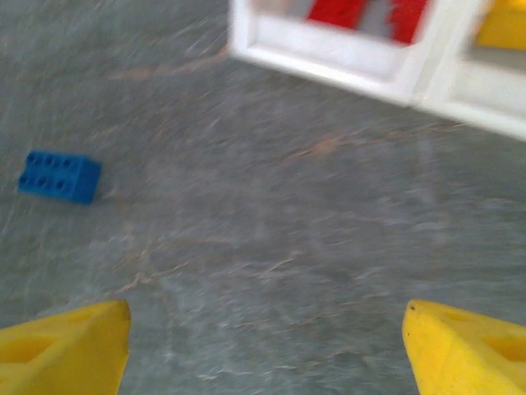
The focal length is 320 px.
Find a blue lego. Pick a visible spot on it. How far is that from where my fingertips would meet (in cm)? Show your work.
Where the fingertips would meet: at (267, 315), depth ≈ 9.3 cm
Blue lego: at (58, 175), depth ≈ 22.6 cm
Forward = object depth - fingertip depth = 22.6 - 9.3 = 13.3 cm
Right of the fingertips ≈ -14.8 cm
Down from the fingertips ≈ -4.9 cm
Straight-line distance = √(forward² + right² + down²) = √(13.3² + (-14.8)² + (-4.9)²) = 20.5 cm
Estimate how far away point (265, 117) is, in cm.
22.7
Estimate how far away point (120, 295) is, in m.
0.21
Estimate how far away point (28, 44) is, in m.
0.30
